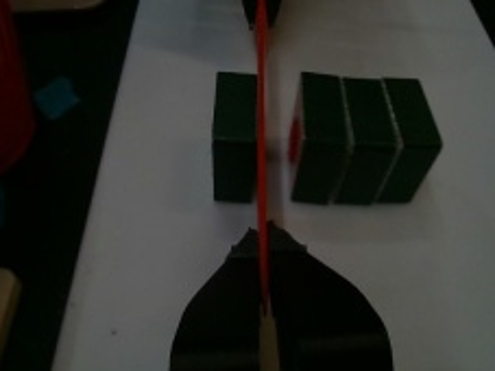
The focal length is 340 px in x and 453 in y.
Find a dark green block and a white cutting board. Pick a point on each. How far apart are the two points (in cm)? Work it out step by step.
Dark green block: at (234, 129), depth: about 14.0 cm
White cutting board: at (445, 271), depth: about 15.7 cm
Difference across the image: about 11.0 cm
Depth difference = 15.7 - 14.0 = 1.7 cm
Distance = sqrt(difference across the image^2 + depth difference^2) = sqrt(11.0^2 + 1.7^2) = 11.1 cm
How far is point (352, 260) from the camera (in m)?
0.16
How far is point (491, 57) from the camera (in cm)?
23.1
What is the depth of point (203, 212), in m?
0.16
